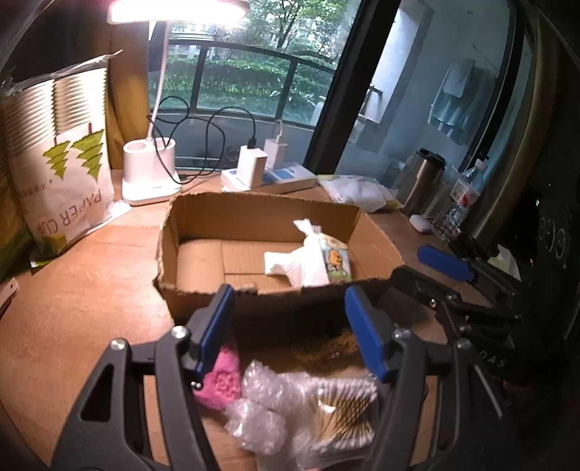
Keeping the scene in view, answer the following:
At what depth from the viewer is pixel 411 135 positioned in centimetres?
179.3

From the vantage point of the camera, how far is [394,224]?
0.455m

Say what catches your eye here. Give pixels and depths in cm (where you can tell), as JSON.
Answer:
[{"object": "cartoon animal", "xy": [335, 259], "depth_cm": 26.2}, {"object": "paper cup bag", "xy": [62, 181]}, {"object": "lit desk lamp", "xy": [149, 174], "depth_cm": 29.7}, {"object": "open cardboard box", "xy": [254, 214], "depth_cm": 27.2}, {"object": "white paper towel", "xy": [297, 265], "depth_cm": 24.2}]

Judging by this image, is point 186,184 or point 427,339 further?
point 186,184

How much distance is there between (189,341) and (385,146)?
8.230ft

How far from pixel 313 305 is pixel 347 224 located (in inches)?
6.04

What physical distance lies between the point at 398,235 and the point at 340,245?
215mm

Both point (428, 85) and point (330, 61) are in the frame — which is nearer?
point (330, 61)

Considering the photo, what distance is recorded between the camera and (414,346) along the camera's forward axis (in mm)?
65

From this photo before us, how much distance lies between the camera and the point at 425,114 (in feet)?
5.074

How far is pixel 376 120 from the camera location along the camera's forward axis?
1917 mm

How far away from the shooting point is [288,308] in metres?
0.207

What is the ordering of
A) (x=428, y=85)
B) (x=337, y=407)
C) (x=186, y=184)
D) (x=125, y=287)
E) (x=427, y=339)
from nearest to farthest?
1. (x=337, y=407)
2. (x=125, y=287)
3. (x=427, y=339)
4. (x=186, y=184)
5. (x=428, y=85)

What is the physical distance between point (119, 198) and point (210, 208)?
0.596ft

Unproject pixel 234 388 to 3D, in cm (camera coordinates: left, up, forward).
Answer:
(4.1, -11.9, 13.6)

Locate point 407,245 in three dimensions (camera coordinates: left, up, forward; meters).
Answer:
(-0.243, -0.025, 0.403)

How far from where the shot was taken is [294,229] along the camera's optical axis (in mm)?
302

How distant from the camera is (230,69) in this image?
0.396 m
